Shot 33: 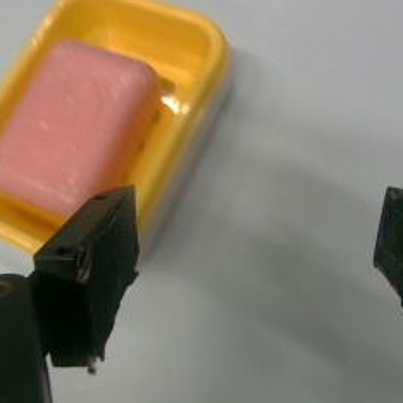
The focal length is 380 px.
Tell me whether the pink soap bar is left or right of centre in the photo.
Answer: left
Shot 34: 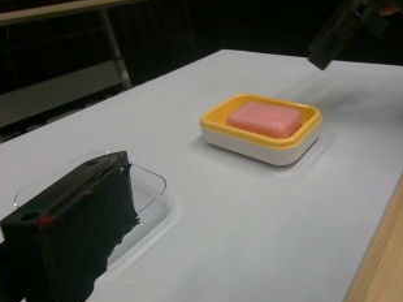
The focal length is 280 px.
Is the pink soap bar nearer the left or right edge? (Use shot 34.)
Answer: right
